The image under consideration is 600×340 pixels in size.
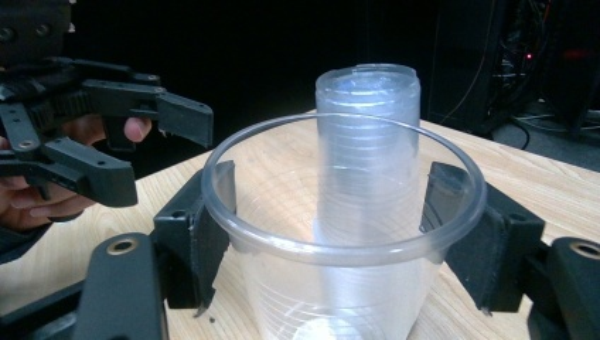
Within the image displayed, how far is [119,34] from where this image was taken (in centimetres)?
74.7

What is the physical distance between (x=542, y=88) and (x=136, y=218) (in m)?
2.08

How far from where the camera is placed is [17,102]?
0.16 metres

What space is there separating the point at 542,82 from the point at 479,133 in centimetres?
60.7

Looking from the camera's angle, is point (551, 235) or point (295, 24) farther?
point (295, 24)

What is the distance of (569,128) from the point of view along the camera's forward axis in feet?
4.45

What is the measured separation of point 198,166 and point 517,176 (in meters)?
0.43

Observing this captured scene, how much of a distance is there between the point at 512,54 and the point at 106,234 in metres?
1.82

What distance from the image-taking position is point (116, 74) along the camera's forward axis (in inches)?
8.06

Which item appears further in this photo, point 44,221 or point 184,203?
point 44,221

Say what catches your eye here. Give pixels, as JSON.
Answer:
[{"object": "single clear cup", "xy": [340, 234]}]

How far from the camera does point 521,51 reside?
1.53m

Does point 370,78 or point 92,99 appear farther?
point 92,99

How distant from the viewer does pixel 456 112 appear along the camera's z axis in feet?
4.60

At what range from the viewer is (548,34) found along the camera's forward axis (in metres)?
1.57

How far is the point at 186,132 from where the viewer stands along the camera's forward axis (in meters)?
0.20

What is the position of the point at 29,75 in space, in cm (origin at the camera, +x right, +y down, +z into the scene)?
(-15.3, -5.3, 17.3)

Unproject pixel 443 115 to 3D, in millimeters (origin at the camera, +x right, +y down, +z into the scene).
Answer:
(672, -252, 1429)
